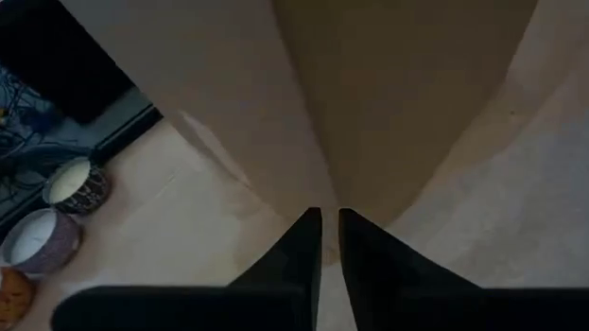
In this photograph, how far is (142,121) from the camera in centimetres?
40.4

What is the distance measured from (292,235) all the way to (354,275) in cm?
2.1

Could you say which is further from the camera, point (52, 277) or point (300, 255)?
point (52, 277)

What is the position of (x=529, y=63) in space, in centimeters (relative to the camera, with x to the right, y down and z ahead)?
(23.0, -9.9, 29.3)

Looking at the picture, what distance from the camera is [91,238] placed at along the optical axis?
1.058 ft

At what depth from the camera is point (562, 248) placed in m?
0.203

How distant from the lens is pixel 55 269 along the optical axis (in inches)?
12.13

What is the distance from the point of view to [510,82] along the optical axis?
0.287m

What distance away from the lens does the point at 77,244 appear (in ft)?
1.043

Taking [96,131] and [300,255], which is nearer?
[300,255]

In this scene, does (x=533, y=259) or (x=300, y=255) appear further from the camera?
(x=533, y=259)

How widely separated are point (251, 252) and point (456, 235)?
16.5cm

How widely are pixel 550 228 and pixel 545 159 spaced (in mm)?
59

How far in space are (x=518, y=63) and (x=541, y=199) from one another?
15.1 centimetres

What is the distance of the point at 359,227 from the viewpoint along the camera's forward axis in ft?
0.282

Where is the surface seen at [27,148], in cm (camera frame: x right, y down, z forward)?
(-36.1, -2.2, 41.6)

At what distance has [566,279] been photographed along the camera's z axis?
19.3cm

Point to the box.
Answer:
(373, 98)
